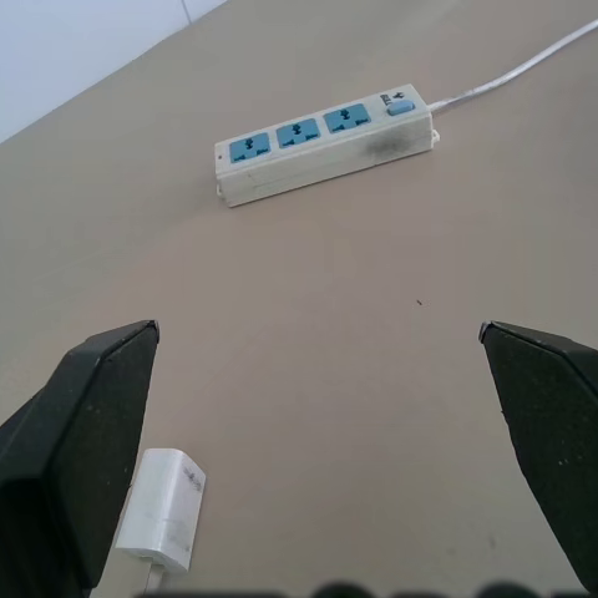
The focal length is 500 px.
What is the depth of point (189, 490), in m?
0.235
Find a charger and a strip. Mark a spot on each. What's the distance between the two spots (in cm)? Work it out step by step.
Charger: at (161, 511), depth ≈ 21.4 cm
Strip: at (324, 151), depth ≈ 38.0 cm
Offset in the image plane ≈ 22.4 cm
Depth offset = 38.0 - 21.4 = 16.6 cm
Distance = √(offset in the image plane² + depth offset²) = √(22.4² + 16.6²) = 27.9 cm
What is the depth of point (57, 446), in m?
0.061
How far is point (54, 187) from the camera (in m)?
0.512
